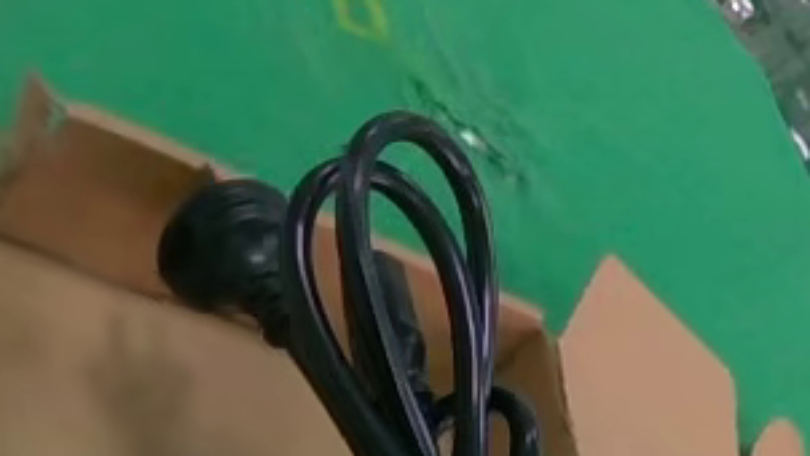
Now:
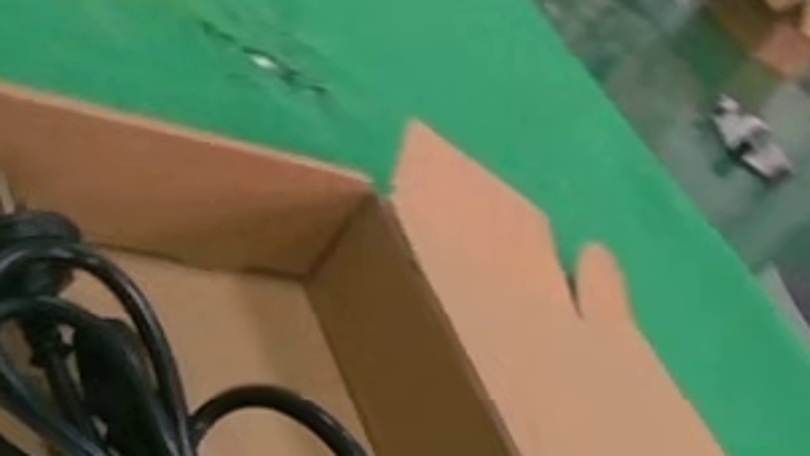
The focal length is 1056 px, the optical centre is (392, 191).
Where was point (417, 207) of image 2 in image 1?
[584, 357]
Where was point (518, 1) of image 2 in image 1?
[765, 111]
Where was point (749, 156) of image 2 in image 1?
out of view
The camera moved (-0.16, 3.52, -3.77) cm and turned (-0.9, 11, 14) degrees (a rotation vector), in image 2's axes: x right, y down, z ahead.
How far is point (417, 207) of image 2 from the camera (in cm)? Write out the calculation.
Same point in image 1: (584, 357)
Lens distortion: small
Corrected for the turn = (584, 357) rotated by (0.9, -11, -14) degrees = (413, 311)
Parallax in y = 311 - 207 = 104 px
Pixels from centre = 311 - 191 = 120 px
Depth = (focal length * move down - pixels from centre * move ahead) / parallax = (1056 * 3.52 - 120 * (-3.77)) / 104 = (3717.12 - (-452.4)) / 104 = 4169.52 / 104 = 40.1 cm
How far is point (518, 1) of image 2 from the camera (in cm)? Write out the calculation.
Same point in image 1: (765, 111)
Lens distortion: small
Corrected for the turn = (765, 111) rotated by (0.9, -11, -14) degrees = (521, 38)
Parallax in y = 38 - 1 = 37 px
Pixels from centre = 38 - 191 = -153 px
Depth = (focal length * move down - pixels from centre * move ahead) / parallax = (1056 * 3.52 - (-153) * (-3.77)) / 37 = (3717.12 - 576.81) / 37 = 3140.31 / 37 = 84.9 cm
